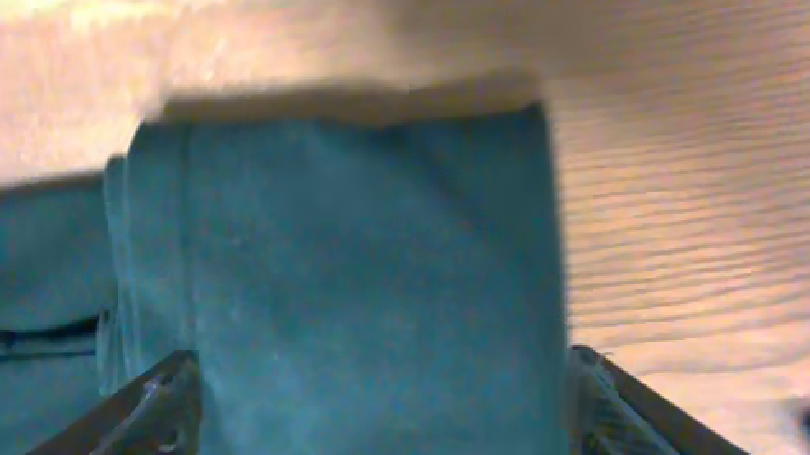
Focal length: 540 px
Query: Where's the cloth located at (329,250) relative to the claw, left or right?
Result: The cloth located at (329,250)? left.
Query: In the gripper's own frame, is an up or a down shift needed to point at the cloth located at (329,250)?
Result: Go down.
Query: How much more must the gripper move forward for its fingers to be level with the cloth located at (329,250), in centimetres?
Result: Close to 9.5 cm.
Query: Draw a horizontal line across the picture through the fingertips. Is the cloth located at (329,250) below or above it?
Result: The cloth located at (329,250) appears above the fingertips in the picture.
